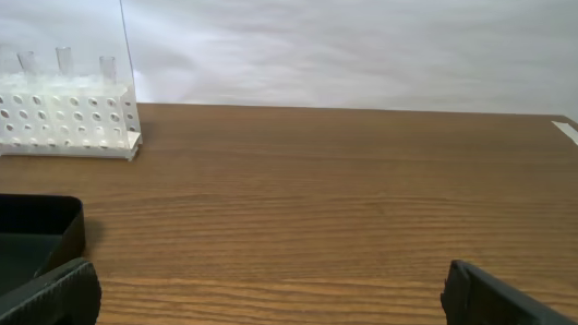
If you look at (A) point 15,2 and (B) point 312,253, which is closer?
(B) point 312,253

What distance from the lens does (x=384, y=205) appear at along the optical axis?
408 millimetres

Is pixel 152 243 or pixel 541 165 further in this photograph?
pixel 541 165

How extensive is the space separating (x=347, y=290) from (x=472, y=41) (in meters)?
0.49

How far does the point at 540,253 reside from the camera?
0.36 metres

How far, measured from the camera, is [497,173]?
48.9cm

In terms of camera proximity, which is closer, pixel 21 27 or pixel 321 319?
pixel 321 319

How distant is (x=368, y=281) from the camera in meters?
0.31

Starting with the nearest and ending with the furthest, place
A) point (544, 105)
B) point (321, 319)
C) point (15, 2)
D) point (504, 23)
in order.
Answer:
point (321, 319) → point (15, 2) → point (504, 23) → point (544, 105)

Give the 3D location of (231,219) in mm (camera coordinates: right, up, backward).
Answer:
(-60, -60, -368)

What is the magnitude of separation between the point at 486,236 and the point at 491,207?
5.8 centimetres

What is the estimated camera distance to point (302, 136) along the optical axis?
0.54 meters

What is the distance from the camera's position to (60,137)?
1.410 feet

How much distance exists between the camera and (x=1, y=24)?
1.720ft

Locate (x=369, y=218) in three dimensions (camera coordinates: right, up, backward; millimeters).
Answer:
(86, -61, -387)

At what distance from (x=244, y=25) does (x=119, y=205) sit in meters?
0.34

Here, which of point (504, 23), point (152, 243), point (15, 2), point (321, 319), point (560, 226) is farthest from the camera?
point (504, 23)

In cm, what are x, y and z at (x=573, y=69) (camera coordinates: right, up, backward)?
(48.3, 15.9, -63.1)

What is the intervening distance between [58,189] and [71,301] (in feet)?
1.23

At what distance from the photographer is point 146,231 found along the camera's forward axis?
344 millimetres

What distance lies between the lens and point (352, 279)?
313mm

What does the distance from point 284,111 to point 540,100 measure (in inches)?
18.21

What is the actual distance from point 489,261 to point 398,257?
0.09 m
